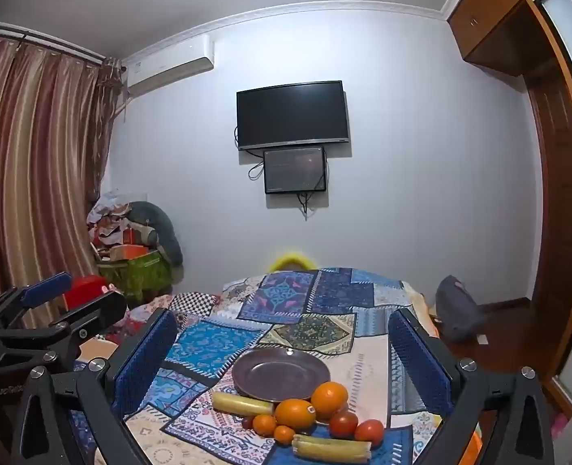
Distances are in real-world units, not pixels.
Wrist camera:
Between point column 117, row 104 and point column 176, row 145, the distance is 1.0m.
Point column 121, row 246 lies at roughly 1.4m from the camera.
Depth-wise, of point column 297, row 97 and point column 176, row 145, the nearer is point column 297, row 97.
Depth-wise, of point column 364, row 166 and point column 117, row 104, the nearer is point column 364, row 166.
Relative to the camera, point column 256, row 233 sits at a depth of 1.7m.
Going straight from point column 121, row 246 to point column 256, row 233 covers 0.9m.
